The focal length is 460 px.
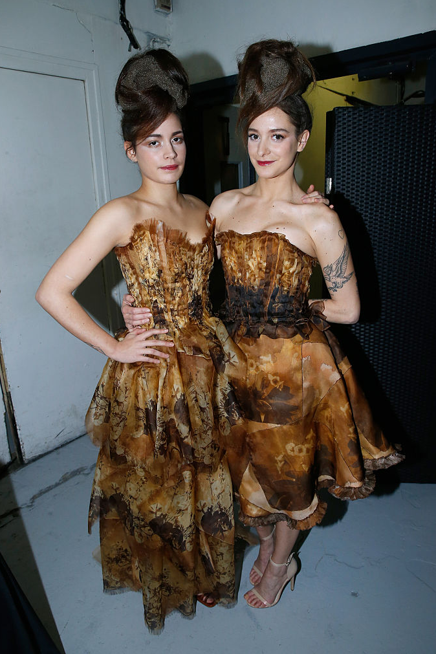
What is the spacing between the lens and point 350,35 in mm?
2428

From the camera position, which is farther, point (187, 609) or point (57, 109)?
point (57, 109)

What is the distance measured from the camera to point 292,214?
145 centimetres

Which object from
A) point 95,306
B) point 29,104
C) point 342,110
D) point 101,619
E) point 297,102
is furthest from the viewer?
point 95,306

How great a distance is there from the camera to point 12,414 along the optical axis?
259 cm

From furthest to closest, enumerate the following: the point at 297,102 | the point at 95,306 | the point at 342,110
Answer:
1. the point at 95,306
2. the point at 342,110
3. the point at 297,102

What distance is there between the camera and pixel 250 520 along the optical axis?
1534mm

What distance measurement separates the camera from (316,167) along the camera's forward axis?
183 inches

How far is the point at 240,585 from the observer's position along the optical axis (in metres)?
1.80

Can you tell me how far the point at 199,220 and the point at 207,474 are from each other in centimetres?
85

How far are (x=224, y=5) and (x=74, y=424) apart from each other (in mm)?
2722

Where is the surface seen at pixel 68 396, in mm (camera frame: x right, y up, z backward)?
(-912, -423, -2840)

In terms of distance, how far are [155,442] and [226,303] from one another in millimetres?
529

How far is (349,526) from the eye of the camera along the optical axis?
2099mm

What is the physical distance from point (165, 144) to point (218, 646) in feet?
5.41

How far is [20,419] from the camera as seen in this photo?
8.57ft

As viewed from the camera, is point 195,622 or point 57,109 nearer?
point 195,622

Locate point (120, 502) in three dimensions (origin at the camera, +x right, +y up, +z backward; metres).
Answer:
(-0.32, -0.58, -1.53)

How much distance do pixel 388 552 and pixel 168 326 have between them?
1.35 metres

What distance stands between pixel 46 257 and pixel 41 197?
32cm

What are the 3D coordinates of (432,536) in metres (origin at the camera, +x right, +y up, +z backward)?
(0.93, -0.90, -2.00)

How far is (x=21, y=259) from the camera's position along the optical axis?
250 centimetres

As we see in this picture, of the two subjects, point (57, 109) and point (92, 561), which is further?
point (57, 109)
